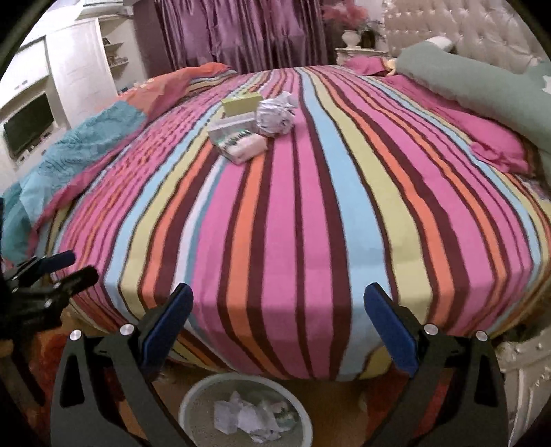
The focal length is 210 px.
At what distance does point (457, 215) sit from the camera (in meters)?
0.162

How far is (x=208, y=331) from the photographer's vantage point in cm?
17.0

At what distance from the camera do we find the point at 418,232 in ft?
0.527

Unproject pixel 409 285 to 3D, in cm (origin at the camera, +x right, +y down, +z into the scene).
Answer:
(10.3, 4.8, 13.8)

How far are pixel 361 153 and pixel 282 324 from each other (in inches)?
8.97

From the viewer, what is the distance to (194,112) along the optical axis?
551mm

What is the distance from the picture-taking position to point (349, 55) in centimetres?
123.5

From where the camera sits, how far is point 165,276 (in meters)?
0.178

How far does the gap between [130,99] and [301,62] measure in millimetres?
2417

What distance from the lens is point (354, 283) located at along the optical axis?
5.88 inches

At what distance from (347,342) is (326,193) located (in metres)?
0.144

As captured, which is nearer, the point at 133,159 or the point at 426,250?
the point at 426,250

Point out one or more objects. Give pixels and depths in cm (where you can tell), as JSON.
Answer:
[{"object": "bin", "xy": [193, 399]}, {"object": "paper ball", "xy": [275, 115], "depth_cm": 28.3}]

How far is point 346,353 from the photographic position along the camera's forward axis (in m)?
0.172

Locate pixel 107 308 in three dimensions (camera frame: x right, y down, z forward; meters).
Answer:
(-0.241, 0.117, 0.204)

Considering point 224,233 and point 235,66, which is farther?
point 235,66

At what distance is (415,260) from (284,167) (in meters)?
0.180
